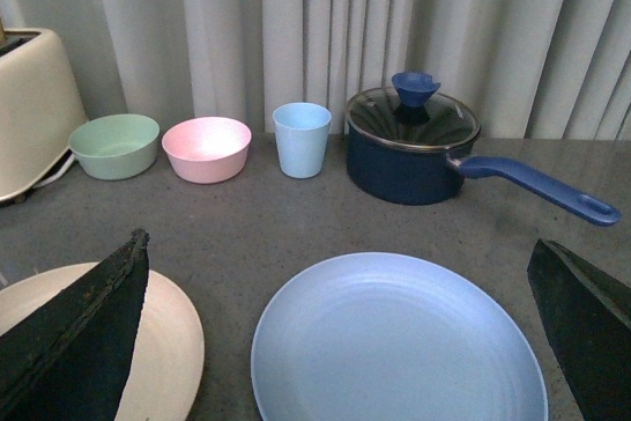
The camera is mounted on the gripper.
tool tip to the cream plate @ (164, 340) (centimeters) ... 33.3
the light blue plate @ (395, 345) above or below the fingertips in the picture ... below
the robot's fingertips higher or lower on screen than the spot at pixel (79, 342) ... higher
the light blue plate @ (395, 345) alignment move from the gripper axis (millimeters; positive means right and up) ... [76, -272]
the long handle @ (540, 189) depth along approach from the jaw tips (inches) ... 11.7
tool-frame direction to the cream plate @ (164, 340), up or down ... down
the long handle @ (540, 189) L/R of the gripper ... right
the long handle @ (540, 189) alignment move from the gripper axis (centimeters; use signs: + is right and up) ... [23.2, -19.2]
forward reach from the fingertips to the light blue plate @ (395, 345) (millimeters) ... 180
